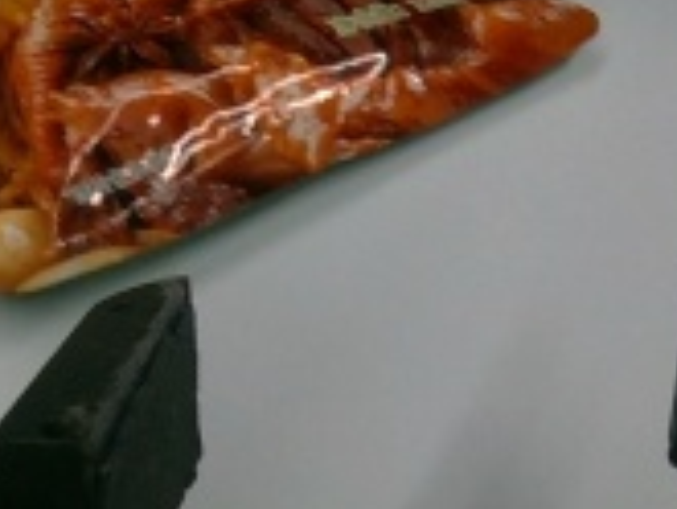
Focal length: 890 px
Between pixel (190, 465) and pixel (203, 375), the one more in the foreground is pixel (190, 465).
The distance between the camera and pixel (375, 375) comes out to 7 in.
Pixel (371, 22) lies at roughly 9 in from the camera.
Pixel (203, 375) and pixel (371, 22) sit about 4 in from each other.
Looking at pixel (478, 96) and pixel (157, 379), what sits nearer the lens is pixel (157, 379).
Between pixel (478, 96) and pixel (375, 375), the distance is 3 in.
In this image, the depth of pixel (47, 490) is roughly 3 in.
